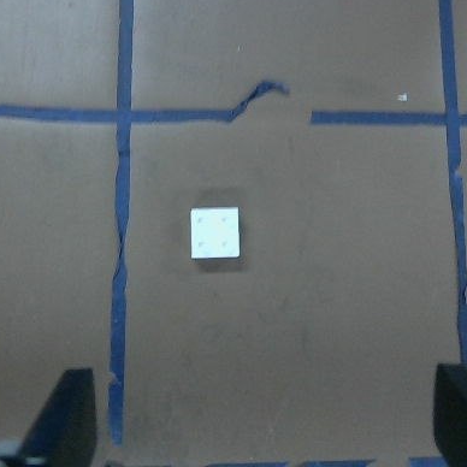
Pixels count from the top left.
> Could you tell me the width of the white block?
3.1cm.
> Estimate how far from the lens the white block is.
36.9cm.
